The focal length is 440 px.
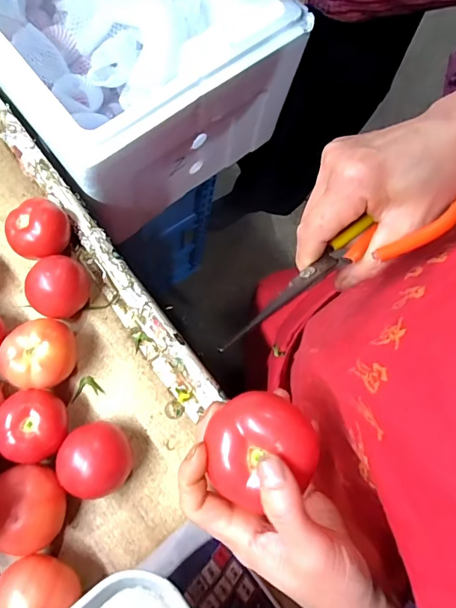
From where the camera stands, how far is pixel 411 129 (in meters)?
0.259

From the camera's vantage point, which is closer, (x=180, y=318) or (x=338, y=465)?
(x=338, y=465)

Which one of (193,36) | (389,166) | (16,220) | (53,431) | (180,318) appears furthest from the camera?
(180,318)

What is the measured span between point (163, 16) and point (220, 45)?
0.407ft

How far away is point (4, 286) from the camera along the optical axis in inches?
18.51

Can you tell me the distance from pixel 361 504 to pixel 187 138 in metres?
0.456

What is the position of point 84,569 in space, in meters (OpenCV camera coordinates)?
(-0.136, 0.247, 0.412)

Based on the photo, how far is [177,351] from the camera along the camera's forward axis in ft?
1.485

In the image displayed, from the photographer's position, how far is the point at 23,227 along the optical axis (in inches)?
17.24

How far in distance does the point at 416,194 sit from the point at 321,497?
20.2cm

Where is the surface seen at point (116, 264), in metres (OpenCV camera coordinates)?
(-0.124, -0.045, 0.469)

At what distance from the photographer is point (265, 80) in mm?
567

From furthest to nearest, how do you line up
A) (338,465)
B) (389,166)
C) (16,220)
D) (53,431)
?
(16,220)
(53,431)
(338,465)
(389,166)

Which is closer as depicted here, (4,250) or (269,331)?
(4,250)

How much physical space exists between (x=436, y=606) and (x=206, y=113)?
52.0 centimetres

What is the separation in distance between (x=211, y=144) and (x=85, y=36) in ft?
0.970

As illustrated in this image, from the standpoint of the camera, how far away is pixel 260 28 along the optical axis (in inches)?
21.76

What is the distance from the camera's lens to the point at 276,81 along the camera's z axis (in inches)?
23.44

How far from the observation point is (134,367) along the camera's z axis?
1.532 feet

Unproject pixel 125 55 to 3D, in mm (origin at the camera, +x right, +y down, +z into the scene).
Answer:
(-158, -383, 641)

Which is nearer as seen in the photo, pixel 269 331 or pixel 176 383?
pixel 176 383

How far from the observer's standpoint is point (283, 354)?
1.592ft

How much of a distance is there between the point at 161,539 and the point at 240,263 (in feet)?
3.391
